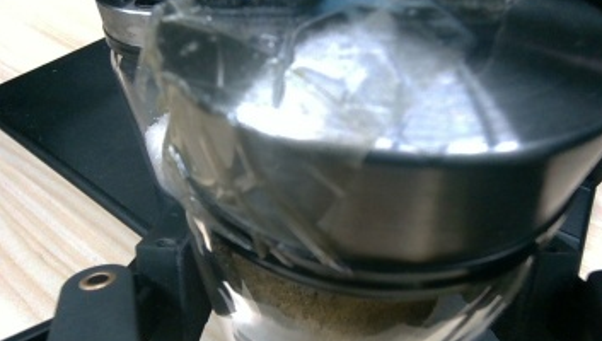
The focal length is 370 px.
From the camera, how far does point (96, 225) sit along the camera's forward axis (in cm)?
23.9

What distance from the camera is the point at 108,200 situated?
235 mm

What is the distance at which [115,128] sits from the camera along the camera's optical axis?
278 millimetres

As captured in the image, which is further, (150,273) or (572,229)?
(572,229)

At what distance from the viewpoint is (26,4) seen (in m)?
0.45

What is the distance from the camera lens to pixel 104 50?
35.0 cm

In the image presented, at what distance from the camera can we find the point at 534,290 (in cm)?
7.2

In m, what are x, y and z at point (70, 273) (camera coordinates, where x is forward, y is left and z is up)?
(0.216, 0.135, -0.061)

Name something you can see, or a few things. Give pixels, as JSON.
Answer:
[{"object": "steel-lidded jar", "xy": [370, 190]}]

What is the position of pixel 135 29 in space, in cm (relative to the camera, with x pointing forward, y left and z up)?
(17.7, 7.8, 6.6)

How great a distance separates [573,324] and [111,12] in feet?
0.68

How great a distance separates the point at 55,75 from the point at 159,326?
1.067 feet

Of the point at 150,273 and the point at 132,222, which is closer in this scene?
the point at 150,273

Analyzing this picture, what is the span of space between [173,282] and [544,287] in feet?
0.24

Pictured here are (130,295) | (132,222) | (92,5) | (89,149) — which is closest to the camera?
(130,295)

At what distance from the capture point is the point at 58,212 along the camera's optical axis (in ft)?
0.80

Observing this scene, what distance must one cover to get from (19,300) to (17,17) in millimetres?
370

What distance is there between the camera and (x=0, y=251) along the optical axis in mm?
224
